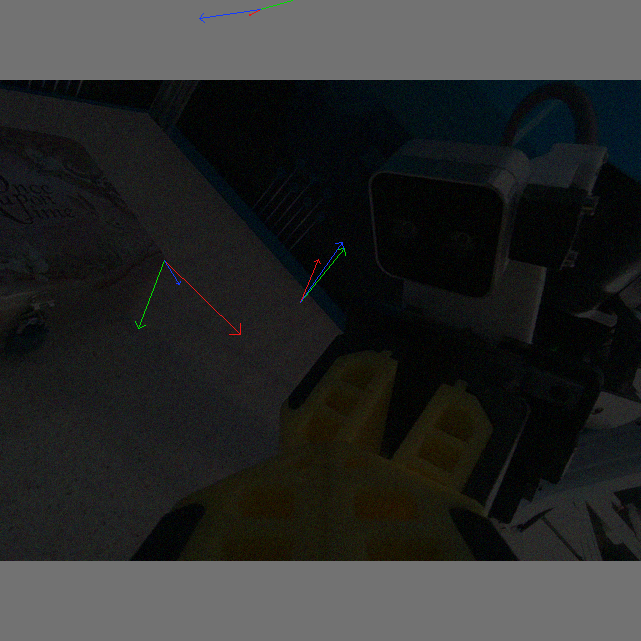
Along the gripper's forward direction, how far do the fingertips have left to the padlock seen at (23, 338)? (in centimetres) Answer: In the gripper's forward direction, the gap from the tips to the padlock seen at (23, 338) measures 19.0 centimeters.
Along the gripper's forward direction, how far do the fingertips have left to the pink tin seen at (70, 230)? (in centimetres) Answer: The axial distance from the jaws to the pink tin seen at (70, 230) is 25.6 centimeters.
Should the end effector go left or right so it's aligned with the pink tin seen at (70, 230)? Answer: The lateral correction needed for the pink tin seen at (70, 230) is to the left.
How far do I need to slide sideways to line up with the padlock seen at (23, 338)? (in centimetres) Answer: Laterally, the padlock seen at (23, 338) lies away from the gripper tips by 23.6 centimeters left.
